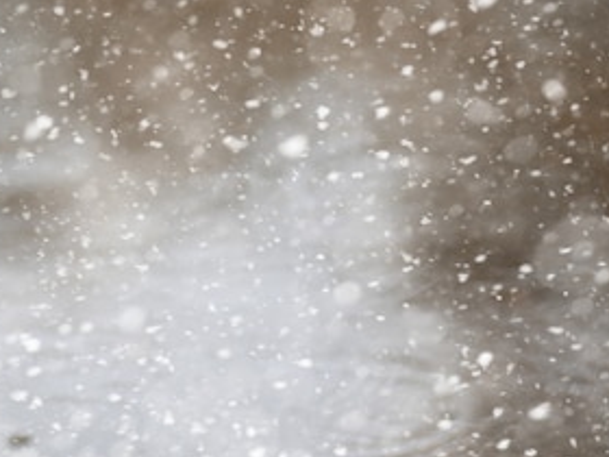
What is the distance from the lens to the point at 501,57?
3054 mm

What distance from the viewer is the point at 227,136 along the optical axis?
2984mm

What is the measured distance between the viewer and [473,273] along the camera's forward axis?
108 inches

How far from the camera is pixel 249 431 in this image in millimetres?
2547

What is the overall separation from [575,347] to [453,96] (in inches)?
27.5

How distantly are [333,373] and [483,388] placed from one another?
0.31 m

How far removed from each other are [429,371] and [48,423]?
2.57ft

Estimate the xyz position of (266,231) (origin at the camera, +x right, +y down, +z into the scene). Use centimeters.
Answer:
(-8, 1, 284)

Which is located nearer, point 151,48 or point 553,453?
point 553,453

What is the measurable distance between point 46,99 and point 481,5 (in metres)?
1.07

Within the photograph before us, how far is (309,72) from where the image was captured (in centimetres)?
307

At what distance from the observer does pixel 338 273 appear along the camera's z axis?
9.08ft

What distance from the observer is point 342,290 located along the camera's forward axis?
108 inches

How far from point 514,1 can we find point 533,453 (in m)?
1.19

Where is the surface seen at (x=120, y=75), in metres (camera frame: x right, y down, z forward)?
(-0.44, -0.37, 3.09)

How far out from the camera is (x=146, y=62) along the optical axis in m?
3.11

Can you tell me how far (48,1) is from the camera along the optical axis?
3210 millimetres

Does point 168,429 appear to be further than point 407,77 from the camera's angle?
No

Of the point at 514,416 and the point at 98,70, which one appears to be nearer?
the point at 514,416

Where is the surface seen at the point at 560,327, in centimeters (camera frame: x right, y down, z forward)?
(53, 21, 266)

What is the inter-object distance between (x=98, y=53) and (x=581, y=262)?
1260mm
